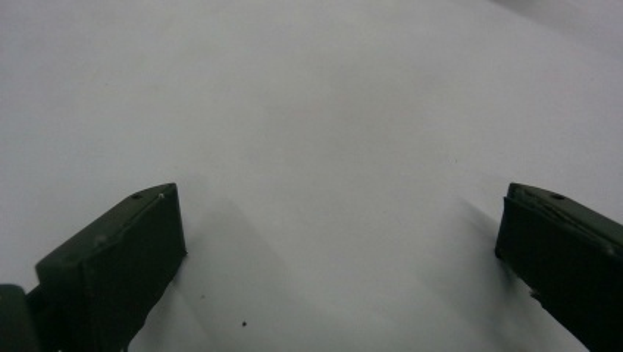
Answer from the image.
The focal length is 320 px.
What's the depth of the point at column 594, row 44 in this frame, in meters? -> 0.133 m
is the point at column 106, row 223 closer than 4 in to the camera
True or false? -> True
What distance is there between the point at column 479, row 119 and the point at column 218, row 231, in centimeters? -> 10.0 cm
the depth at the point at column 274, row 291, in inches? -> 3.6 in
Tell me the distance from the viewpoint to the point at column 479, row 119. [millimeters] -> 117 mm
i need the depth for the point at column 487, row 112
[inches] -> 4.6 in
